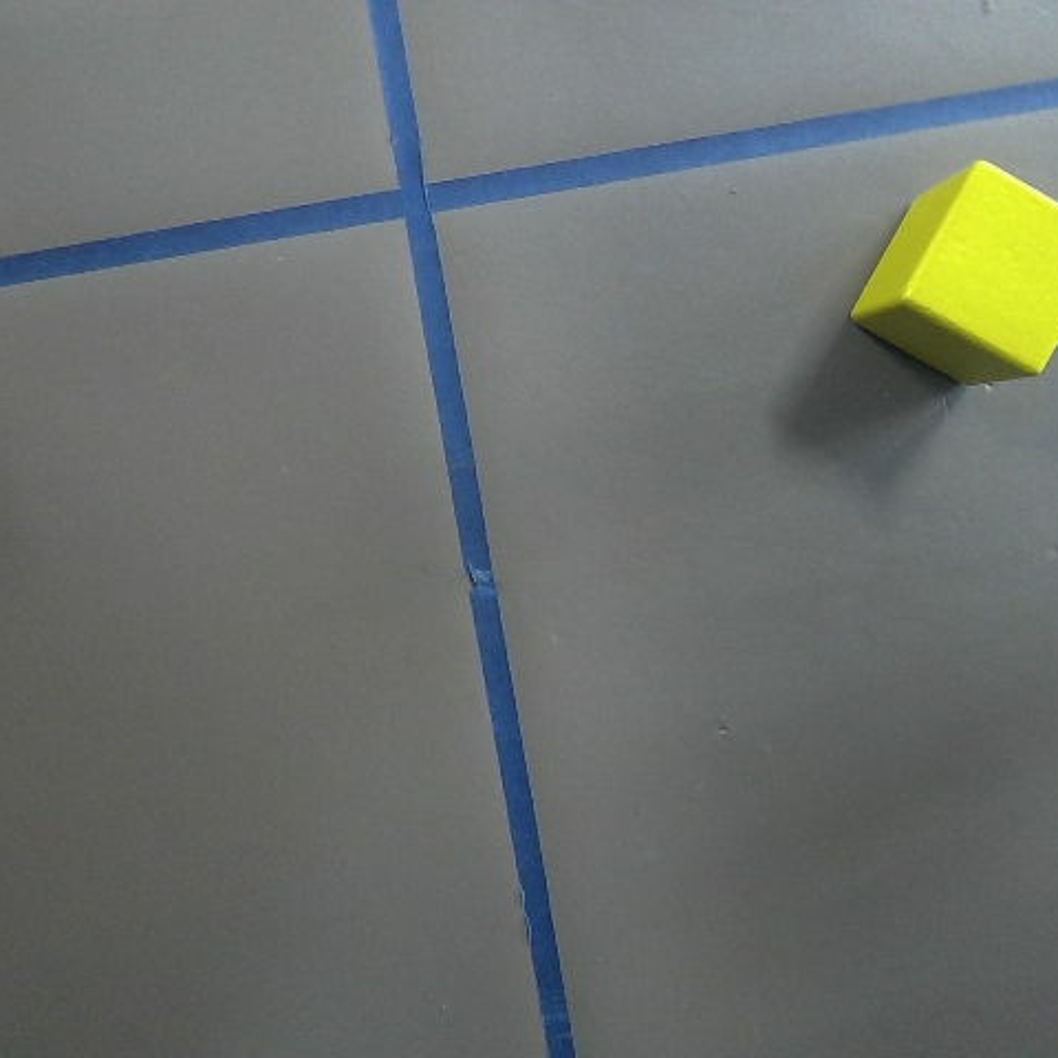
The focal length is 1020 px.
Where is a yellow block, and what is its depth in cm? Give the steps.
Position in the image: (981, 272)
Edge pixels: (930, 369), (1034, 187)
Apparent size = sqrt((1034 - 930)^2 + (369 - 187)^2) = 210 px
Real size ≈ 6.4 cm
Distance = focal length * real size / apparent size = 1020 * 6.4 / 210 = 31.1 cm
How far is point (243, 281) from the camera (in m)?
0.356
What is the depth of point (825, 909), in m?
0.376
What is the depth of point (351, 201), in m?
0.355
